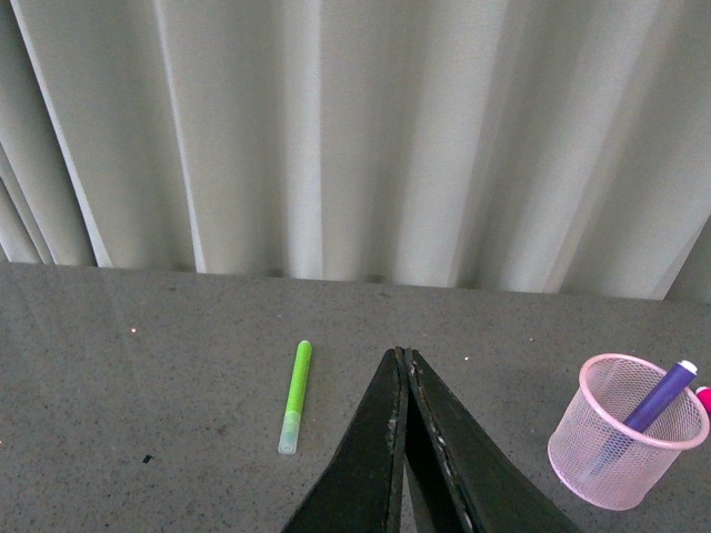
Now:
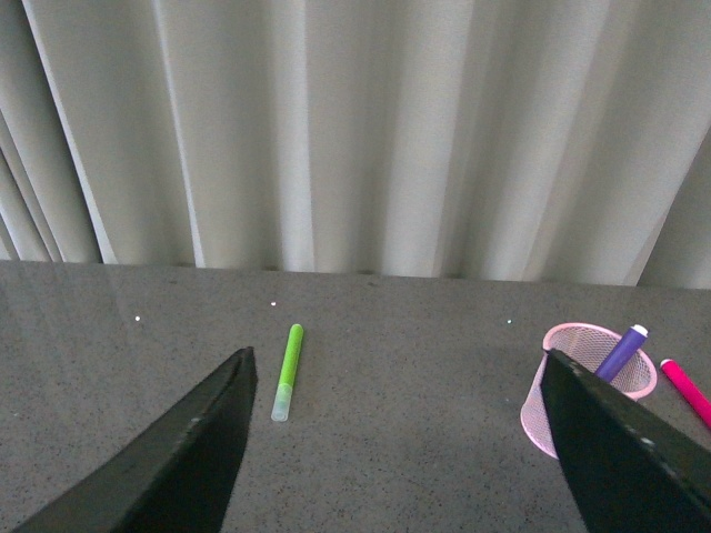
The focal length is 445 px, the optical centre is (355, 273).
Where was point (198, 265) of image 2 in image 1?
[198, 270]
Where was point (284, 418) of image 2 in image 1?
[292, 450]
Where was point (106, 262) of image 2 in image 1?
[100, 265]
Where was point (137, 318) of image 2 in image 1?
[132, 330]
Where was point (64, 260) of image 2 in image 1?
[56, 262]
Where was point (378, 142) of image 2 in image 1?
[394, 143]
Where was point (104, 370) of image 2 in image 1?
[97, 391]
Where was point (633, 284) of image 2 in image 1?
[661, 298]
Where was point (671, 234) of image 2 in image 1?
[705, 246]
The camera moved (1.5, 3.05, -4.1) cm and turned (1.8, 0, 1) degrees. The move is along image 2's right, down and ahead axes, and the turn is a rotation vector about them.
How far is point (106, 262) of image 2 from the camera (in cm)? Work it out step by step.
Same point in image 1: (100, 265)
Lens distortion: small
Without the rotation = (100, 265) rotated by (-1.8, 0, -1) degrees = (100, 283)
Parallax in y = 283 - 262 = 21 px
Pixels from centre = 283 - 273 = 10 px
Depth = (focal length · move down - pixels from centre · move ahead) / parallax = (445 · 3.05 - 10 · (-4.1)) / 21 = (1357.25 - (-41)) / 21 = 1398.25 / 21 = 66.6 cm
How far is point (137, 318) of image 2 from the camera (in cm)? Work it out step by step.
Same point in image 1: (132, 330)
Lens distortion: small
Without the rotation = (132, 330) rotated by (-1.8, 0, -1) degrees = (132, 348)
Parallax in y = 348 - 318 = 30 px
Pixels from centre = 348 - 273 = 75 px
Depth = (focal length · move down - pixels from centre · move ahead) / parallax = (445 · 3.05 - 75 · (-4.1)) / 30 = (1357.25 - (-307.5)) / 30 = 1664.75 / 30 = 55.5 cm
